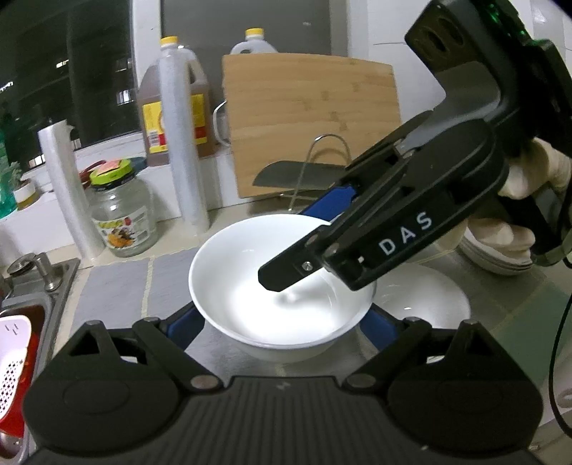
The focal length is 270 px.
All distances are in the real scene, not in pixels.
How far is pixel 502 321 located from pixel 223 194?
1.702 feet

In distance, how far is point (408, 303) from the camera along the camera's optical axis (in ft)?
0.864

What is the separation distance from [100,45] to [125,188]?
14.66 inches

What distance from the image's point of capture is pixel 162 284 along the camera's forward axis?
0.337 metres

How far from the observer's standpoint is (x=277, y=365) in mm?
239

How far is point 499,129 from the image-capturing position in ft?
0.218

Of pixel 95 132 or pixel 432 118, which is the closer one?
pixel 432 118

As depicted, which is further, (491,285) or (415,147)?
(491,285)

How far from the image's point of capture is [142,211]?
372 mm

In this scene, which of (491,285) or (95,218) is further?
(95,218)

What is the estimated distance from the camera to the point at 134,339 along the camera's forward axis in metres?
0.081

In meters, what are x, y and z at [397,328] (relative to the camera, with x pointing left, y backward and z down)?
(-0.048, -0.100, 0.037)

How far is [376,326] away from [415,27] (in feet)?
0.522

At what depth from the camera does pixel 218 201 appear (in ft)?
1.689

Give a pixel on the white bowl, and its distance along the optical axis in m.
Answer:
[262, 313], 0.177 m

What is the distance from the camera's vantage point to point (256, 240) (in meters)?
0.193

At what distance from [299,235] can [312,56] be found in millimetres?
390

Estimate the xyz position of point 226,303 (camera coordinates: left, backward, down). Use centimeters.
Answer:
(3.7, -16.9, 4.2)
